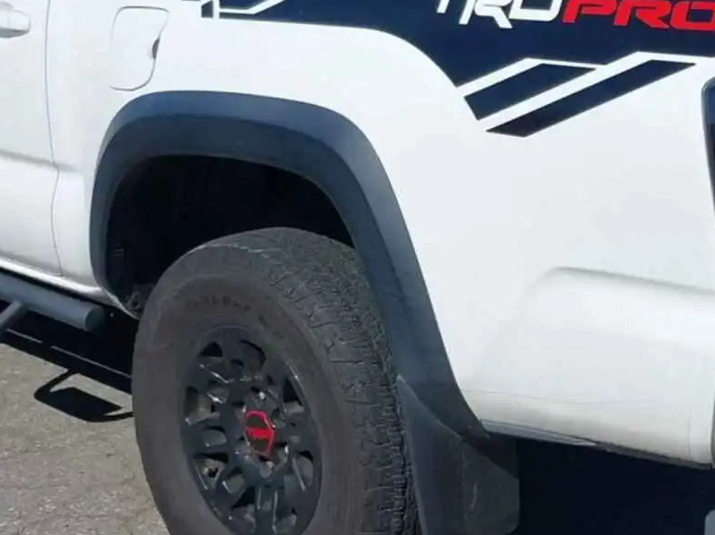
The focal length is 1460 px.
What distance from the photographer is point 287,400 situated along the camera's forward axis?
333cm

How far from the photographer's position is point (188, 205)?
3.81 meters

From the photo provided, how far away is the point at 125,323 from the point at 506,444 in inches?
104

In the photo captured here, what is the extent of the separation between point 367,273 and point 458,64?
0.51 m

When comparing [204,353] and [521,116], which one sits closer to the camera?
[521,116]

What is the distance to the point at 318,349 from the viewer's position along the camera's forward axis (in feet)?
10.2

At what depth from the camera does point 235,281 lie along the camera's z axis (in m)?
3.29

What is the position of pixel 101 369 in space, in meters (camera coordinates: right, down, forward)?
(-0.92, 0.37, 5.31)

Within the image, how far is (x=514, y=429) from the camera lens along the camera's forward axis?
2.94 meters

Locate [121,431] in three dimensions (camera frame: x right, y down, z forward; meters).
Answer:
(-0.75, 0.52, 4.72)

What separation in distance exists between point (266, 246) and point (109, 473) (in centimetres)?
135

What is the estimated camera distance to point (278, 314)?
3.20 meters

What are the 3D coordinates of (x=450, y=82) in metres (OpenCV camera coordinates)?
(0.18, -0.36, 2.83)

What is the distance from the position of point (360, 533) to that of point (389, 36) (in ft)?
3.48

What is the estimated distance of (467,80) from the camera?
2.81m

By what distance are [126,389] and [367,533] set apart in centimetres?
216

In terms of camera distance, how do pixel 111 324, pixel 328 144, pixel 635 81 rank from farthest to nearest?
pixel 111 324
pixel 328 144
pixel 635 81

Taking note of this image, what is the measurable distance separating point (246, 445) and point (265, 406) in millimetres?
127

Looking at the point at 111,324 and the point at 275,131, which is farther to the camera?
the point at 111,324

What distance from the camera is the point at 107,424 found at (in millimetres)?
4773

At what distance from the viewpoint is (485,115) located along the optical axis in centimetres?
278

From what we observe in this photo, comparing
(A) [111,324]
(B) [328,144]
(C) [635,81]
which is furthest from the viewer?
(A) [111,324]

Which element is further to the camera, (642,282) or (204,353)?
(204,353)
